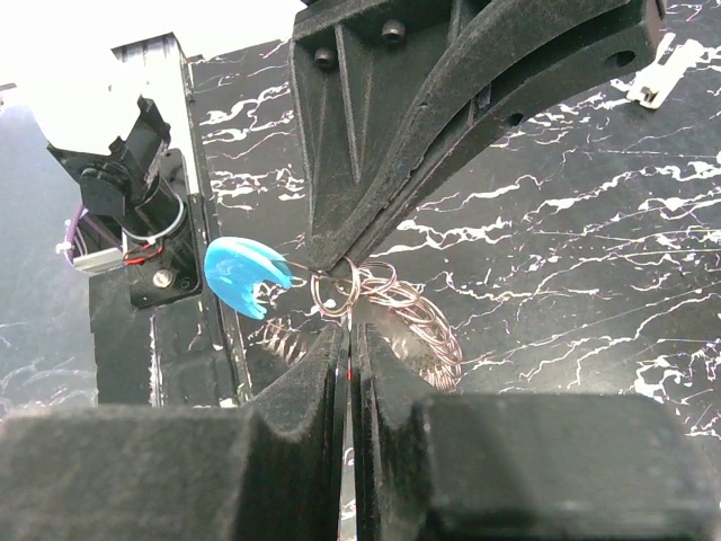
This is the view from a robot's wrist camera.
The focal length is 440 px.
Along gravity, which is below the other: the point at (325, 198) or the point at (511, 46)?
The point at (325, 198) is lower.
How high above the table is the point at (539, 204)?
Its height is 0.0 cm.
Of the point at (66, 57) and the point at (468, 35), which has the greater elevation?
It's the point at (468, 35).
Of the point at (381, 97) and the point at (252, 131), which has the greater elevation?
It's the point at (381, 97).
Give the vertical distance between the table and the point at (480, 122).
Its height is 28.2 cm.
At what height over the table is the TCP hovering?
The tips are 24.1 cm up.
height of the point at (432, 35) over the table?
Its height is 29.7 cm.
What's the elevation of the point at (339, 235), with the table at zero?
Its height is 25.6 cm.
